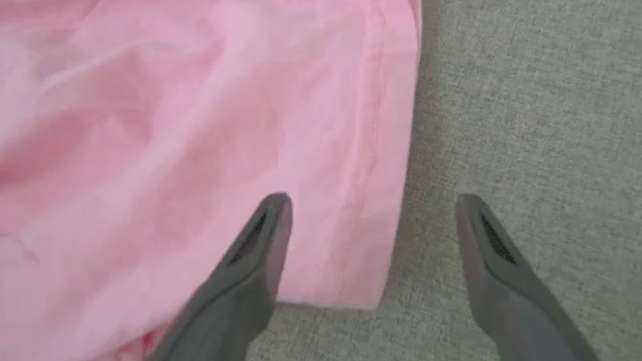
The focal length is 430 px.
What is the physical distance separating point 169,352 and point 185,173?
10.1 centimetres

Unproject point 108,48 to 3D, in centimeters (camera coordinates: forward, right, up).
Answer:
(19.6, -9.2, 5.8)

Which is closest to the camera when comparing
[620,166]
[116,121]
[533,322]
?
[533,322]

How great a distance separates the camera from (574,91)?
0.500 ft

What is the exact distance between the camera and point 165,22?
0.197m

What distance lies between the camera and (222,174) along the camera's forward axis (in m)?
0.164

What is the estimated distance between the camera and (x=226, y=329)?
0.249 feet

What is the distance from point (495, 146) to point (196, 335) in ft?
0.392

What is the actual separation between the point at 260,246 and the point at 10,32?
203 millimetres

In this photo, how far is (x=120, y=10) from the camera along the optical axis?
0.206 metres

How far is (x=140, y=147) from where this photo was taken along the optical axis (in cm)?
17.9

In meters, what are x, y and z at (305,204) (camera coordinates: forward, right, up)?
(0.149, -0.005, -0.008)

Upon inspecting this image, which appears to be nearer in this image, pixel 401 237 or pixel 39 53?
pixel 401 237

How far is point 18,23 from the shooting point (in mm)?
218

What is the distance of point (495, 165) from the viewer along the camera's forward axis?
0.149 m

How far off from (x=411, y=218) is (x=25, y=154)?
15.2 cm

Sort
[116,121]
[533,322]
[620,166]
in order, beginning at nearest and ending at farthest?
[533,322] < [620,166] < [116,121]

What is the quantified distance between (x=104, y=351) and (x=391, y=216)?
9.9 cm

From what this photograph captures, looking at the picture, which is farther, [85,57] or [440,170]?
[85,57]

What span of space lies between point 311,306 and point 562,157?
0.333 feet

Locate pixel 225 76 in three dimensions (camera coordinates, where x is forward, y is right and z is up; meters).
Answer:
(0.174, -0.037, 0.041)

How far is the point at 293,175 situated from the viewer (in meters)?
0.157
